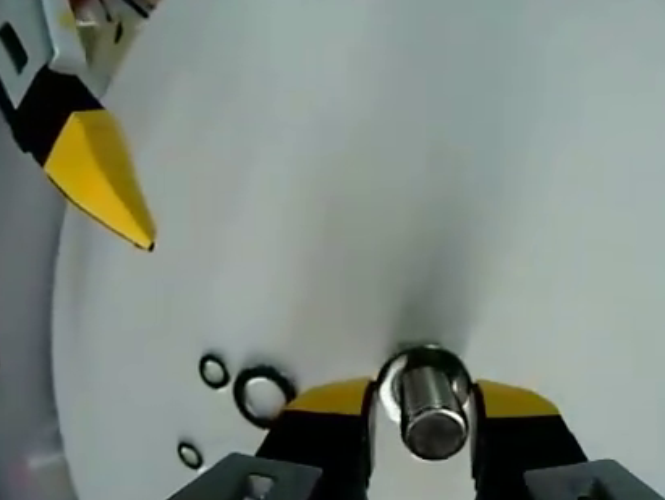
In camera coordinates, the spot at pixel (361, 209) has a depth of 15.0 centimeters.
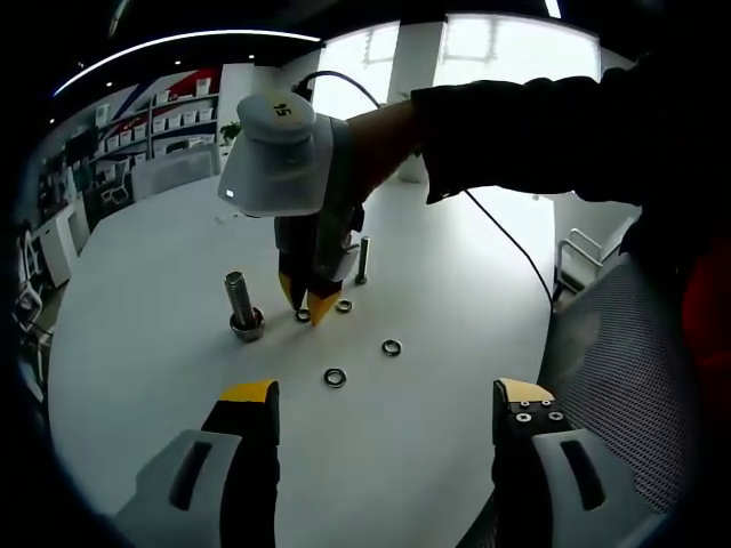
In camera coordinates, the spot at pixel (229, 365) has a depth of 18.1 centimeters.
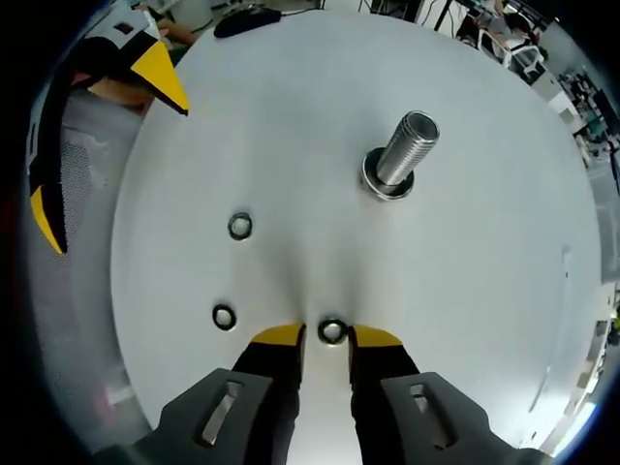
In camera coordinates, the spot at pixel (242, 341) has a depth of 11.8 centimeters.
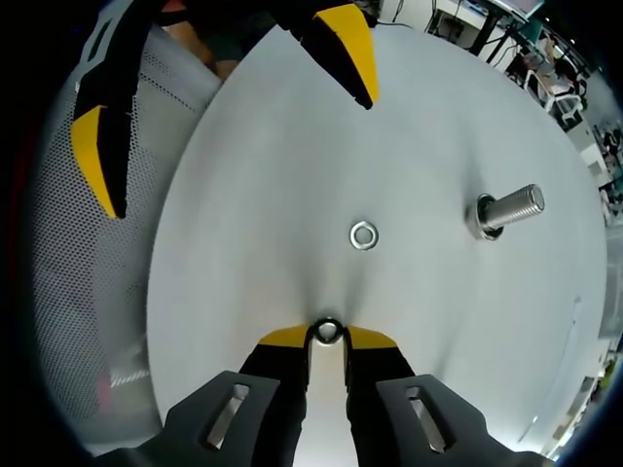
In camera coordinates, the spot at pixel (311, 206) has a depth of 13.3 centimeters.
